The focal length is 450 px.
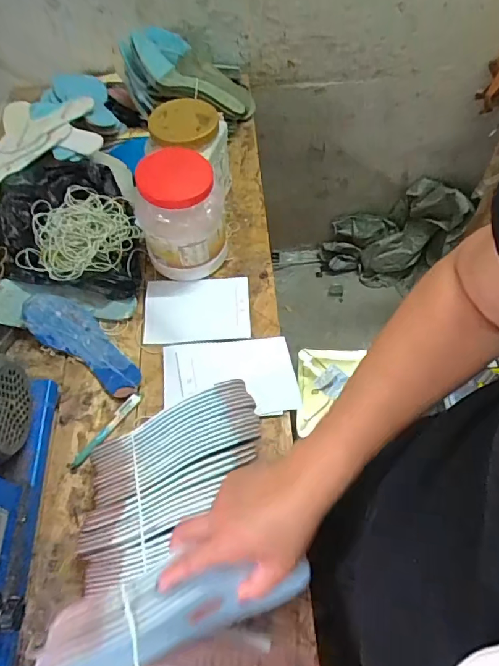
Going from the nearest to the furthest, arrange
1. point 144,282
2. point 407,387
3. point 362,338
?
point 407,387 < point 144,282 < point 362,338

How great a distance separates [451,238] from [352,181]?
357 millimetres

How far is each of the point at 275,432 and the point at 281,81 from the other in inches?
36.41

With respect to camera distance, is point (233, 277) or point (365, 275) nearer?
point (233, 277)

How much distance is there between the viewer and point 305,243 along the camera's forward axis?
5.439ft

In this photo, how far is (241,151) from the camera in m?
0.989

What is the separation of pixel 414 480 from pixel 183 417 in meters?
0.347

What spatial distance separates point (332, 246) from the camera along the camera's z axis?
1.614 metres

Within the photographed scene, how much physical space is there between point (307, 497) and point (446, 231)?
133.4cm

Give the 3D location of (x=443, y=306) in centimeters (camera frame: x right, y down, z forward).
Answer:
(15.2, -2.1, 35.3)

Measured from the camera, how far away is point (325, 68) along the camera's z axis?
110.4 cm

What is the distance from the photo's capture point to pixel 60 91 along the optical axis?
995 millimetres

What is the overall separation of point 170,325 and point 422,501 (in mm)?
515

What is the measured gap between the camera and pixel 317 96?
1.186 metres

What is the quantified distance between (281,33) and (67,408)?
95.9 cm

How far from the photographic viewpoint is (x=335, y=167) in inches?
55.55

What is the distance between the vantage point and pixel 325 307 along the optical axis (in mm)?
1589

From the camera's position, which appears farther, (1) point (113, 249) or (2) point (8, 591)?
(1) point (113, 249)

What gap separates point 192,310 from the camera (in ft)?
2.478

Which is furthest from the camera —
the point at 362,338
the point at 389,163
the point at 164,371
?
the point at 362,338

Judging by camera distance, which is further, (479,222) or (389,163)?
(389,163)

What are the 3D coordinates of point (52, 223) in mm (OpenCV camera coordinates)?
(-345, -192, 789)

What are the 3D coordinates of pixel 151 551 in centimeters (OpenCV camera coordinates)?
(-11.4, 25.4, 52.2)
